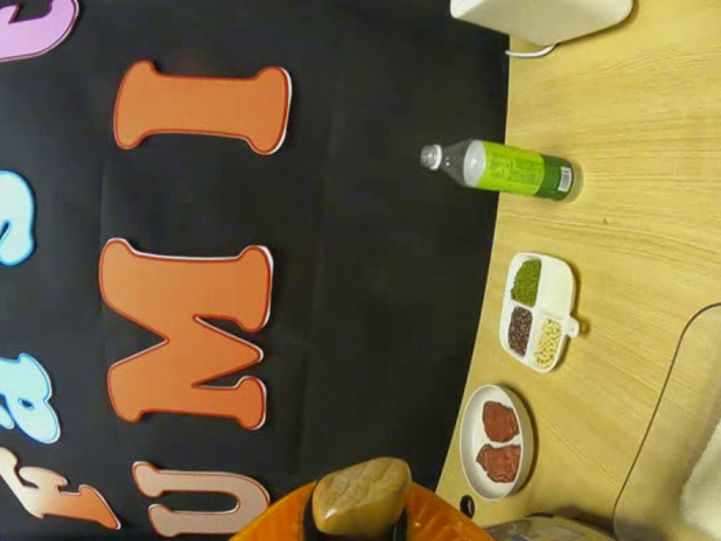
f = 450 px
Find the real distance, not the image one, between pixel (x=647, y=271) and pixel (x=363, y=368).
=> approximately 0.552 meters
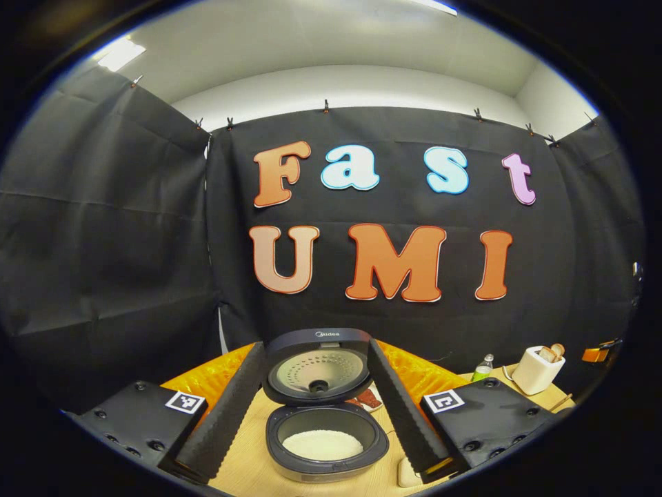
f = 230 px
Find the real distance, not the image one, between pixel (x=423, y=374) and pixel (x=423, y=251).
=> approximately 0.746 meters
